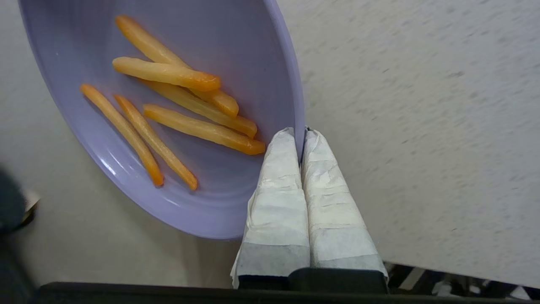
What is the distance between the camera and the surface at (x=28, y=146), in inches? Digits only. 10.9
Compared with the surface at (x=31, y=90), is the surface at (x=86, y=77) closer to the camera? Yes
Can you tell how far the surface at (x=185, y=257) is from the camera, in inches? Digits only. 12.9
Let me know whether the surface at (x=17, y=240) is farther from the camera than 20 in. No
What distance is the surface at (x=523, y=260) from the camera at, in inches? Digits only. 9.6
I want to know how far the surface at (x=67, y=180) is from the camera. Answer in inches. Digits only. 11.5
